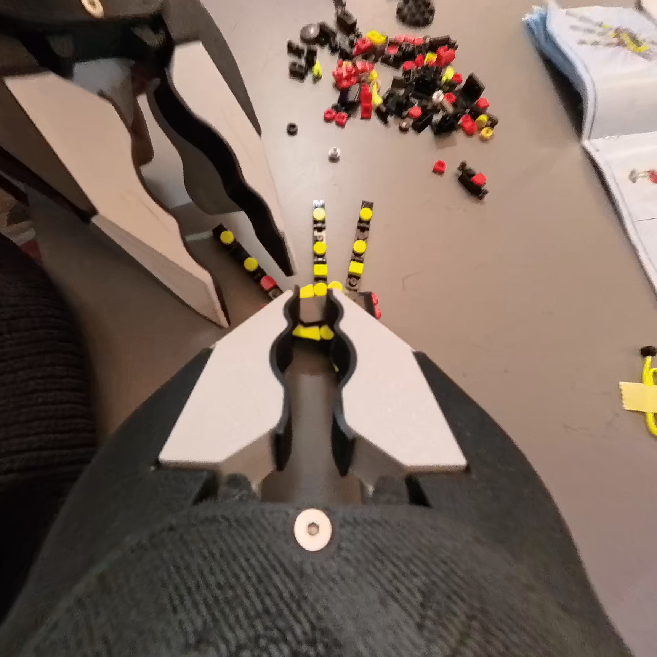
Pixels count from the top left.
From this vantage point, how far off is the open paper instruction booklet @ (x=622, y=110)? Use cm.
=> About 22.8 cm
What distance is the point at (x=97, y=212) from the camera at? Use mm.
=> About 97 mm
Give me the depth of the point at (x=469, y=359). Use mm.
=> About 187 mm
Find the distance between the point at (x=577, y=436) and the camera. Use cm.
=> About 18.1 cm
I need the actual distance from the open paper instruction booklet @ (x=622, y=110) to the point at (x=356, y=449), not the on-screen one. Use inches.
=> About 12.6 in
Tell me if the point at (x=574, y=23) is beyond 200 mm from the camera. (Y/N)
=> Y
